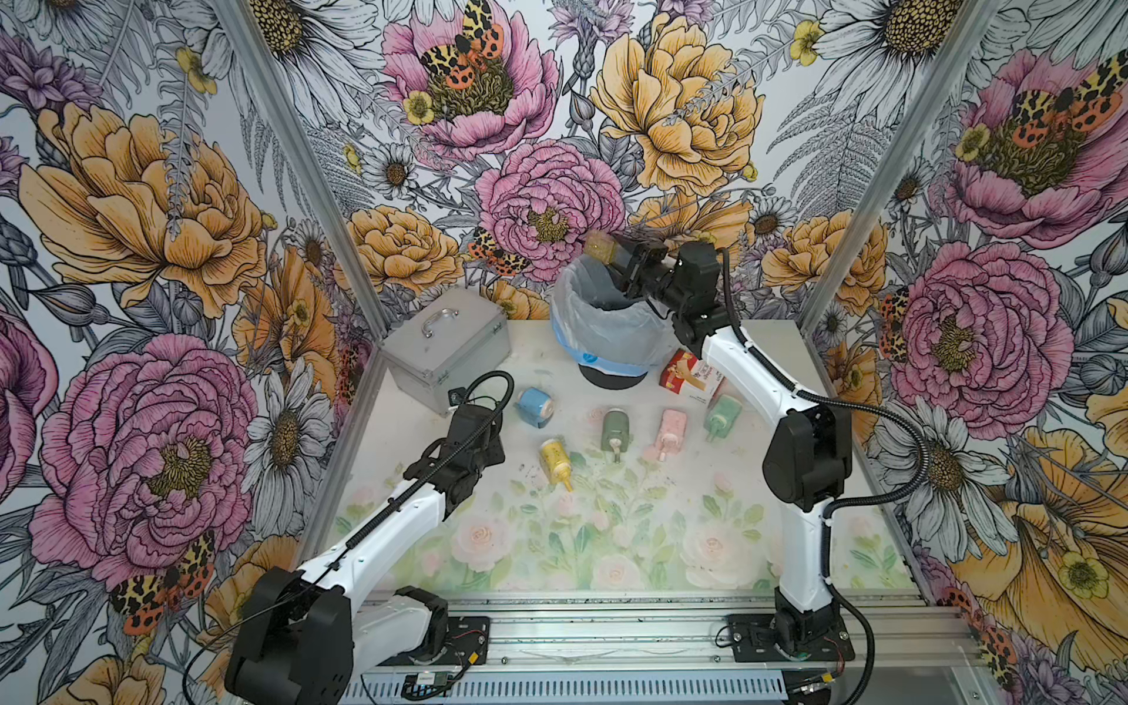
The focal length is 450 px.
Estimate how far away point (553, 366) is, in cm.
113.9
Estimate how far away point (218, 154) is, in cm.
70.6
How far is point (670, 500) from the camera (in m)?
0.92
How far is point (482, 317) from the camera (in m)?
1.04
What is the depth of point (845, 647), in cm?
75.0
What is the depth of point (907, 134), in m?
0.87
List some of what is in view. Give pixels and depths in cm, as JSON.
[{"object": "yellow pencil sharpener", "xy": [556, 463], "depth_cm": 88.2}, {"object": "pink pencil sharpener", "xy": [669, 439], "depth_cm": 93.8}, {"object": "dark green pencil sharpener", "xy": [616, 437], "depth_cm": 92.8}, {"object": "mint green pencil sharpener", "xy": [721, 419], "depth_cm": 96.1}]
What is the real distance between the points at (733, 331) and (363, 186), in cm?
83.6
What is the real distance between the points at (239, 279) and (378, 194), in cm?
35.4
